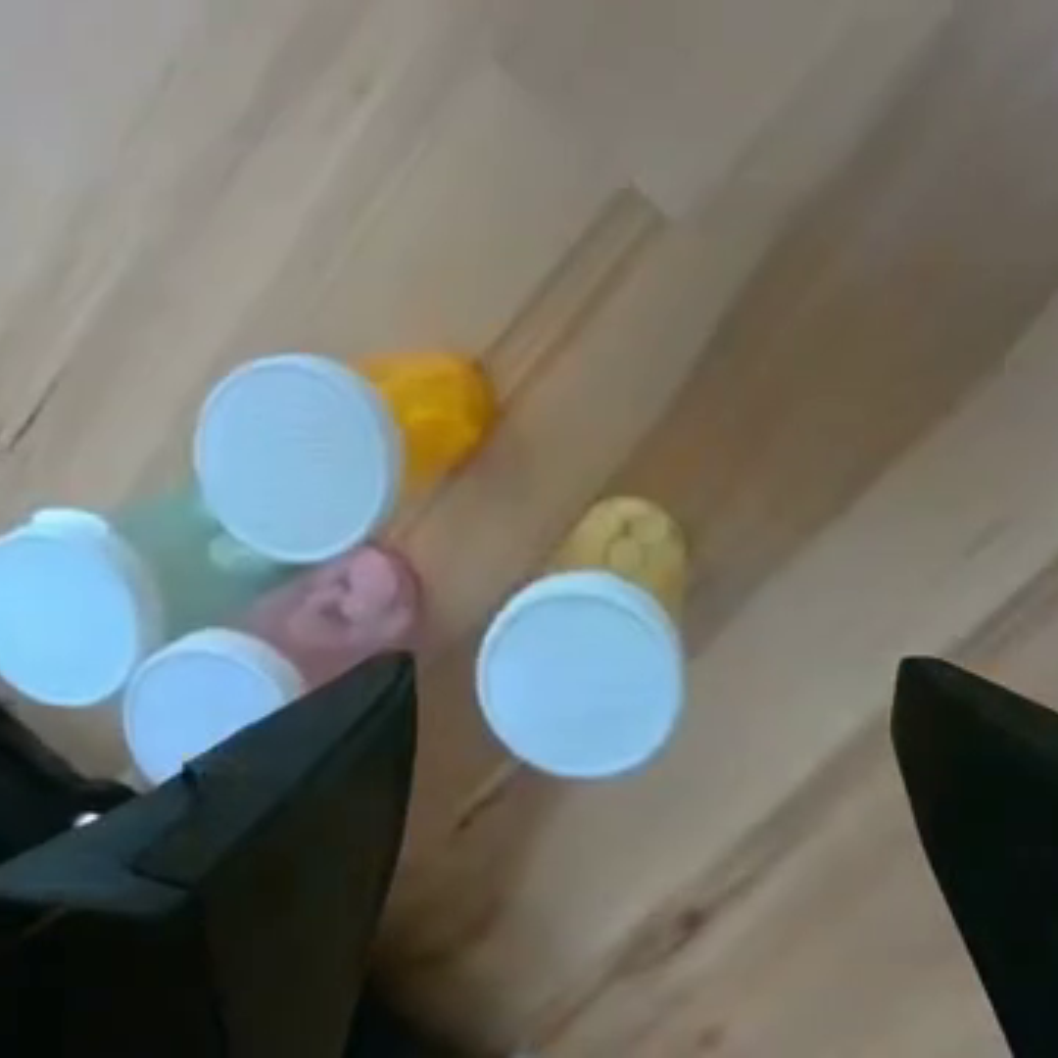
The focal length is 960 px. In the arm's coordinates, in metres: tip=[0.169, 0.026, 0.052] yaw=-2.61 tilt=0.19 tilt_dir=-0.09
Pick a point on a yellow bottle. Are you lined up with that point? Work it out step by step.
Yellow bottle: pixel (583, 668)
Spot straight below the gripper: (682, 663)
Offset right in the image: about -0.012 m
Offset up in the image: about -0.001 m
Image right, in the arm's axes = (cos(yaw), sin(yaw)) = (cos(-2.61), sin(-2.61)) = (-0.862, -0.507)
Image up, in the arm's axes = (-sin(yaw), cos(yaw)) = (0.507, -0.862)
Move = offset right * image right + offset up * image up = -0.012 * (-0.862, -0.507) + (-0.001) * (0.507, -0.862) = (0.010, 0.007) m
New position = tip + move = (0.169, 0.026) + (0.010, 0.007) = (0.179, 0.033) m
Distance to move = sqrt(0.010^2 + 0.007^2) = 0.012 m
Lined up (within 0.02 m)? 0.012 < 0.02, so yes
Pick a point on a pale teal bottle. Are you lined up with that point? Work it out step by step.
Pale teal bottle: pixel (63, 606)
Spot straight below the gripper: (682, 663)
Offset right in the image: about -0.086 m
Offset up in the image: about 0.004 m
Image right, in the arm's axes = (cos(yaw), sin(yaw)) = (cos(-2.61), sin(-2.61)) = (-0.862, -0.507)
Image up, in the arm's axes = (-sin(yaw), cos(yaw)) = (0.507, -0.862)
Move = offset right * image right + offset up * image up = -0.086 * (-0.862, -0.507) + 0.004 * (0.507, -0.862) = (0.076, 0.040) m
New position = tip + move = (0.169, 0.026) + (0.076, 0.040) = (0.245, 0.066) m
Distance to move = sqrt(0.076^2 + 0.040^2) = 0.086 m
Lined up (within 0.02 m)? 0.086 >= 0.02, so no
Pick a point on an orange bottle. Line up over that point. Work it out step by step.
Orange bottle: pixel (304, 454)
Spot straight below the gripper: (682, 663)
Offset right in the image: about -0.048 m
Offset up in the image: about 0.026 m
Image right, in the arm's axes = (cos(yaw), sin(yaw)) = (cos(-2.61), sin(-2.61)) = (-0.862, -0.507)
Image up, in the arm's axes = (-sin(yaw), cos(yaw)) = (0.507, -0.862)
Move = offset right * image right + offset up * image up = -0.048 * (-0.862, -0.507) + 0.026 * (0.507, -0.862) = (0.055, 0.002) m
New position = tip + move = (0.169, 0.026) + (0.055, 0.002) = (0.224, 0.028) m
Distance to move = sqrt(0.055^2 + 0.002^2) = 0.055 m
Lined up before moving (within 0.02 m)? 0.055 >= 0.02, so no
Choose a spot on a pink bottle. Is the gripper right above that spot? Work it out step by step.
Pink bottle: pixel (216, 697)
Spot straight below the gripper: (682, 663)
Offset right in the image: about -0.065 m
Offset up in the image: about -0.008 m
Image right, in the arm's axes = (cos(yaw), sin(yaw)) = (cos(-2.61), sin(-2.61)) = (-0.862, -0.507)
Image up, in the arm's axes = (-sin(yaw), cos(yaw)) = (0.507, -0.862)
Move = offset right * image right + offset up * image up = -0.065 * (-0.862, -0.507) + (-0.008) * (0.507, -0.862) = (0.052, 0.040) m
New position = tip + move = (0.169, 0.026) + (0.052, 0.040) = (0.221, 0.066) m
Distance to move = sqrt(0.052^2 + 0.040^2) = 0.066 m
Lined up (within 0.02 m)? 0.066 >= 0.02, so no
